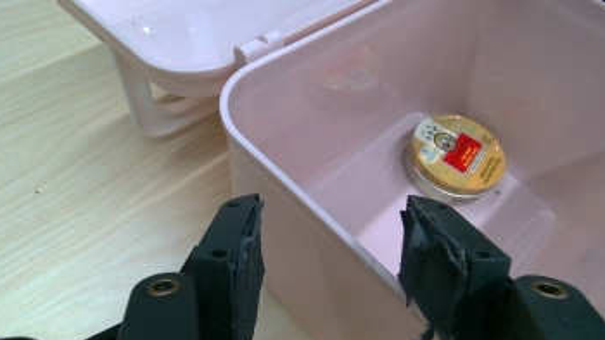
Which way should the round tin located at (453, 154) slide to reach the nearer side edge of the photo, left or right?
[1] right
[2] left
[1] right
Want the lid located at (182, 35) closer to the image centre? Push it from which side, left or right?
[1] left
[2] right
[1] left
